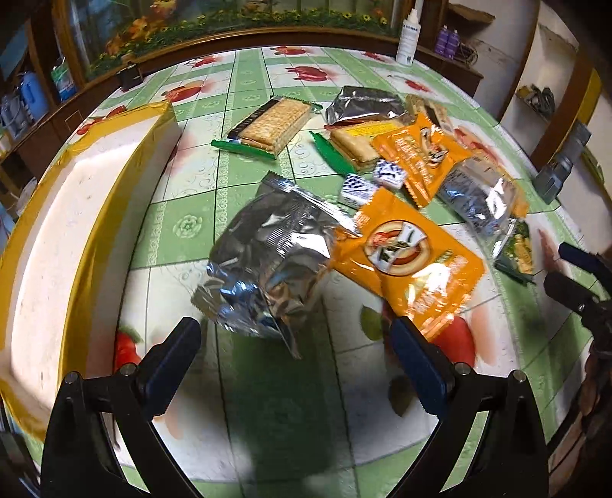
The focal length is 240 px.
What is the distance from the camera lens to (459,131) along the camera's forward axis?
24.4 centimetres

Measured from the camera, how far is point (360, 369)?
111 millimetres

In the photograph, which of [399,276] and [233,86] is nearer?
[399,276]

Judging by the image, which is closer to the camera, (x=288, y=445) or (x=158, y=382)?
(x=158, y=382)

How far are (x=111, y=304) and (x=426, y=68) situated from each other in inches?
28.81

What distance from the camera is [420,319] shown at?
0.109 metres

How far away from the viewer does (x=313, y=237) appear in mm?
123

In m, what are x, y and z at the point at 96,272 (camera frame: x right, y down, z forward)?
(-0.109, 0.012, 0.096)

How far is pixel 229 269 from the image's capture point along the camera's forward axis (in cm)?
11.2

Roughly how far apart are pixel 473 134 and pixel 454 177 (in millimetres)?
211

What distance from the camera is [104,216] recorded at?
10.1cm

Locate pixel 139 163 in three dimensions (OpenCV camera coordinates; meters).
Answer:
(-0.113, -0.064, 0.137)

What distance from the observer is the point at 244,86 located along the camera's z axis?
27.5cm

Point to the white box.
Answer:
(57, 238)

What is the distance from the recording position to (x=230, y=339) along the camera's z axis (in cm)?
11.8

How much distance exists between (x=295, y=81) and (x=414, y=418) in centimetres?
40.1

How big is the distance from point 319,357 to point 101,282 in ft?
0.424

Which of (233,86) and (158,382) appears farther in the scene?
(233,86)
